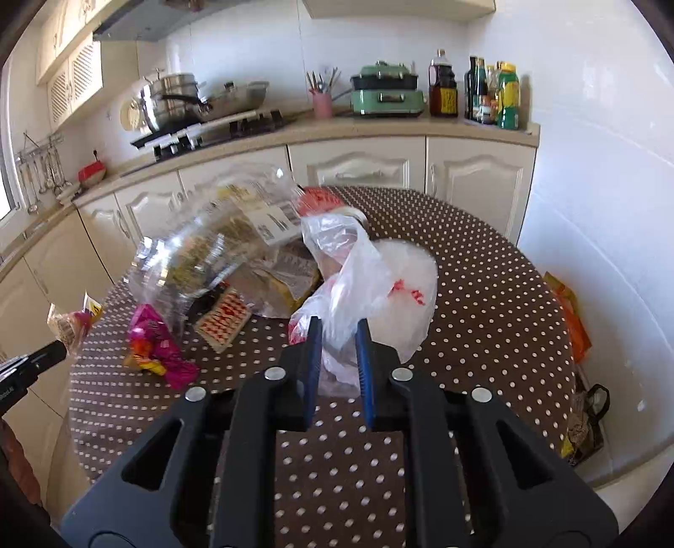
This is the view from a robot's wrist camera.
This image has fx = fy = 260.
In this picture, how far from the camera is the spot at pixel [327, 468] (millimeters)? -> 114 millimeters
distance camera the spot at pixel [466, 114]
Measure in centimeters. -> 80.6 centimeters
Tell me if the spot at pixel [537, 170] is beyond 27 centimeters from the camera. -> yes
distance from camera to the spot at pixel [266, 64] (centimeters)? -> 95.7 centimeters
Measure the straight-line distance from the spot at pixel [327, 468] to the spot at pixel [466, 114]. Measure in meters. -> 1.096 meters
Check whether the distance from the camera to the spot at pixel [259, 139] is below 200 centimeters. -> yes
